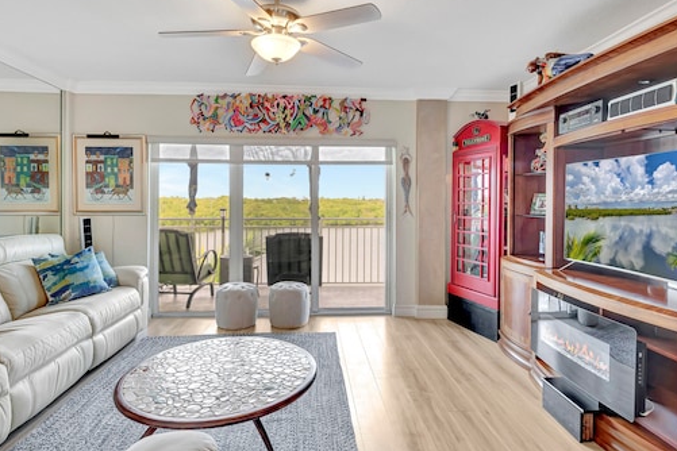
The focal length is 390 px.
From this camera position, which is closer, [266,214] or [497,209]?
[497,209]

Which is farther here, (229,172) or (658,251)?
(229,172)

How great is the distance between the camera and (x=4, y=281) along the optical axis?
2824mm

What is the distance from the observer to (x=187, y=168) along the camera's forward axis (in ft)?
13.9

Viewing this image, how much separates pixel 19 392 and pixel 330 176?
10.2 ft

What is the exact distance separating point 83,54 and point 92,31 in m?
0.58

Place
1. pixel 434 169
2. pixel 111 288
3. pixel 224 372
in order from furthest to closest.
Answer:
pixel 434 169 → pixel 111 288 → pixel 224 372

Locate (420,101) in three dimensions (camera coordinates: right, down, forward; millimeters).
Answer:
(914, -1378, 4190)

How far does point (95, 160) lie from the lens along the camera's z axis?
405cm

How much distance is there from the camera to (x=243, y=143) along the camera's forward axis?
13.6 ft

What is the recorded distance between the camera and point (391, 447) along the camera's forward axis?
211 cm

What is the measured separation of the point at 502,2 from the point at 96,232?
426cm

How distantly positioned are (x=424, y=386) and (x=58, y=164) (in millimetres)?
4048

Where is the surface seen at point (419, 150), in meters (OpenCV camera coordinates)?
(0.90, -0.84, 4.23)

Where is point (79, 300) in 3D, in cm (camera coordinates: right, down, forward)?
(-206, 59, 310)

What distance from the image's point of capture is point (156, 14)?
2482 mm

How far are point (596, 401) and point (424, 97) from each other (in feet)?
10.3

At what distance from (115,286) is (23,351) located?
1356mm

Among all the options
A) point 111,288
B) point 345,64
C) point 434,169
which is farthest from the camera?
point 434,169

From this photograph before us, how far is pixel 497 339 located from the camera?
142 inches

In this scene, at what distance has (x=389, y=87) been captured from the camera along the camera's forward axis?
13.4 feet

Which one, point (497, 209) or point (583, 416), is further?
point (497, 209)

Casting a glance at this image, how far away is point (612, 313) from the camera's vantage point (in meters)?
2.26
